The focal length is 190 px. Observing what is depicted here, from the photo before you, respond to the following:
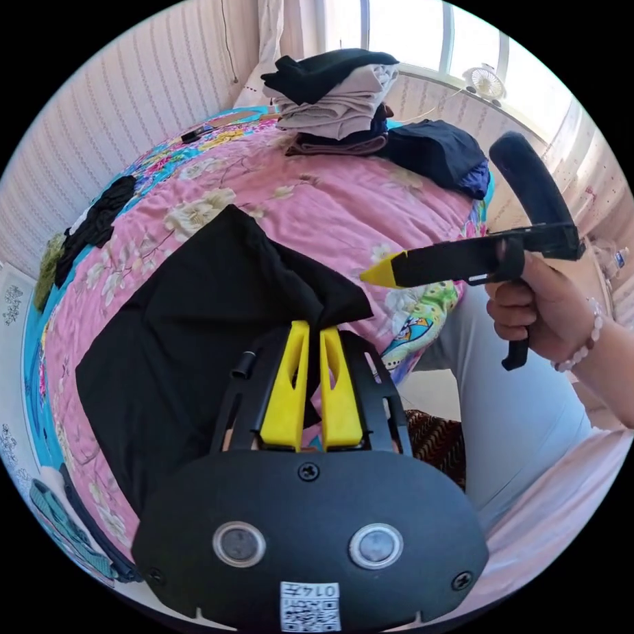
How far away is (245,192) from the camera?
1.112 ft

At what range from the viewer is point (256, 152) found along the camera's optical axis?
0.409m

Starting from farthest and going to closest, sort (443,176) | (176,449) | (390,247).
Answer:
1. (443,176)
2. (390,247)
3. (176,449)

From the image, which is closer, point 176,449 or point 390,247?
point 176,449

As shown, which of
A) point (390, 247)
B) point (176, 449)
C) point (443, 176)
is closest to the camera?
point (176, 449)

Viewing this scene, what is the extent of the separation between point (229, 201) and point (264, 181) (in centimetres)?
9.2

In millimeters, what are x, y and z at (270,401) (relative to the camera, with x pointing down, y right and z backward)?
(34, -19, -71)

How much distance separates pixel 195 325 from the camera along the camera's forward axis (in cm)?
22.7

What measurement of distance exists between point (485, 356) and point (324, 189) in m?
0.393

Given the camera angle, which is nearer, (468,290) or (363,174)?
(468,290)

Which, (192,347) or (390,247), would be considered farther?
(390,247)

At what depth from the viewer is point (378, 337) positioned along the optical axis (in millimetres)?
226

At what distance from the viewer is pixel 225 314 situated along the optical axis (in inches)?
8.73

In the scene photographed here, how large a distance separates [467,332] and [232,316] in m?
0.344

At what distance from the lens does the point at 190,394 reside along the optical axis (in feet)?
0.644

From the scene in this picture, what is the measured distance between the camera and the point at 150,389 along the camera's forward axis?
19.7 centimetres

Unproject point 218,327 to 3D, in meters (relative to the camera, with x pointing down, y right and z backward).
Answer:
(0.013, -0.123, -0.224)

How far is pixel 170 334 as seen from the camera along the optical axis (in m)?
0.226

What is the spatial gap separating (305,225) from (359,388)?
272mm

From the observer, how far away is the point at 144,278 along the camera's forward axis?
0.907 ft

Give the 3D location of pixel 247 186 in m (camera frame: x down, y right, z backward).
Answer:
(-0.282, -0.149, -0.348)

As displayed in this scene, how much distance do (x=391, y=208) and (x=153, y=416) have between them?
1.629ft

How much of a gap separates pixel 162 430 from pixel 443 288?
0.453m
